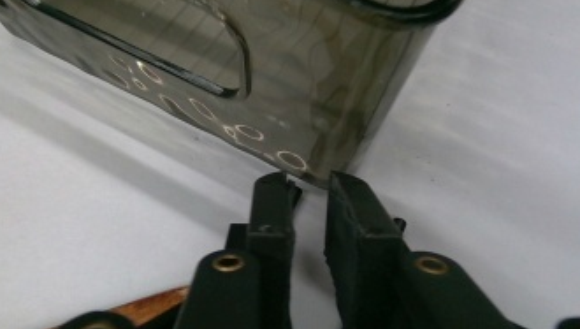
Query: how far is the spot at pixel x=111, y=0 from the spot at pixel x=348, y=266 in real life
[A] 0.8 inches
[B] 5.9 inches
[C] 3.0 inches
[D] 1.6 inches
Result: [B] 5.9 inches
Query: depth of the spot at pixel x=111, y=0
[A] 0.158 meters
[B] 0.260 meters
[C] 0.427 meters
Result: [A] 0.158 meters
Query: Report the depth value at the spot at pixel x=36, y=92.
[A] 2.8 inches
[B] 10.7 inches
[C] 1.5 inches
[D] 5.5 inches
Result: [D] 5.5 inches
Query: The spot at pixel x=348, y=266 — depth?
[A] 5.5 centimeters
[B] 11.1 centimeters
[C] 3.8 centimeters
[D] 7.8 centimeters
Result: [D] 7.8 centimeters
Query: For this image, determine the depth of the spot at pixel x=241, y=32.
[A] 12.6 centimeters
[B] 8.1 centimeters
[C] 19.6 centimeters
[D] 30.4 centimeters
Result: [B] 8.1 centimeters
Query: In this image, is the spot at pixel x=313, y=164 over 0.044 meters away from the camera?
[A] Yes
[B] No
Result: [A] Yes
